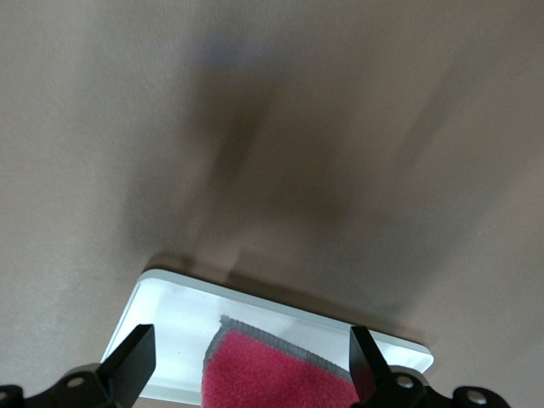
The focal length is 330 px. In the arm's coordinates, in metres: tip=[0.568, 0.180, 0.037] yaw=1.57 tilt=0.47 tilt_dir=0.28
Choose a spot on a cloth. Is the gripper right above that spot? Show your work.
Cloth: pixel (272, 375)
Going straight down, the gripper lands at: (246, 269)
Gap right in the picture ≈ 0.007 m
Gap up in the picture ≈ -0.011 m
Picture right, in the arm's axes = (cos(yaw), sin(yaw)) = (cos(1.57), sin(1.57)) = (0.001, 1.000)
Picture up, in the arm's axes = (-sin(yaw), cos(yaw)) = (-1.000, 0.001)
Move = gap right × picture right + gap up × picture up = 0.007 × (0.001, 1.000) + (-0.011) × (-1.000, 0.001) = (0.011, 0.007) m
New position = tip + move = (0.568, 0.180) + (0.011, 0.007) = (0.579, 0.187) m
Distance to move = √(0.011² + 0.007²) = 0.013 m
Lined up (within 0.02 m)? 0.013 < 0.02, so yes
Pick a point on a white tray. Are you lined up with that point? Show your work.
White tray: pixel (170, 319)
Going straight down, the gripper lands at: (246, 269)
Gap right in the picture ≈ -0.051 m
Gap up in the picture ≈ -0.030 m
Picture right, in the arm's axes = (cos(yaw), sin(yaw)) = (cos(1.57), sin(1.57)) = (0.001, 1.000)
Picture up, in the arm's axes = (-sin(yaw), cos(yaw)) = (-1.000, 0.001)
Move = gap right × picture right + gap up × picture up = -0.051 × (0.001, 1.000) + (-0.030) × (-1.000, 0.001) = (0.030, -0.051) m
New position = tip + move = (0.568, 0.180) + (0.030, -0.051) = (0.598, 0.129) m
Distance to move = √(0.030² + (-0.051)²) = 0.059 m
Lined up (within 0.02 m)? 0.059 ≥ 0.02, so no
